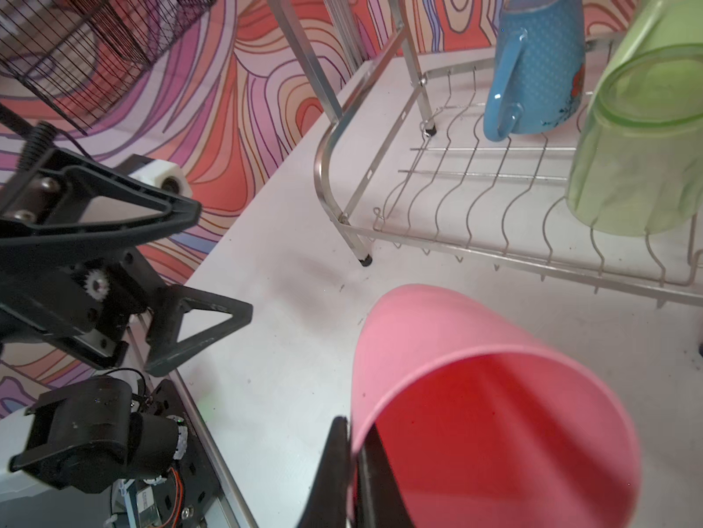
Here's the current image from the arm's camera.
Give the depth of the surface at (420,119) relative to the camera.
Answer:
It's about 0.496 metres away.
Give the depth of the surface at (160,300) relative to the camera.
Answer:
It's about 0.231 metres away.
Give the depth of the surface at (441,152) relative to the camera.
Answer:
It's about 0.432 metres away.
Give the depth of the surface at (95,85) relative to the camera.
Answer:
It's about 0.430 metres away.
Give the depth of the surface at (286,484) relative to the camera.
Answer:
It's about 0.298 metres away.
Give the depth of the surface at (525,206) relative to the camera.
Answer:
It's about 0.329 metres away.
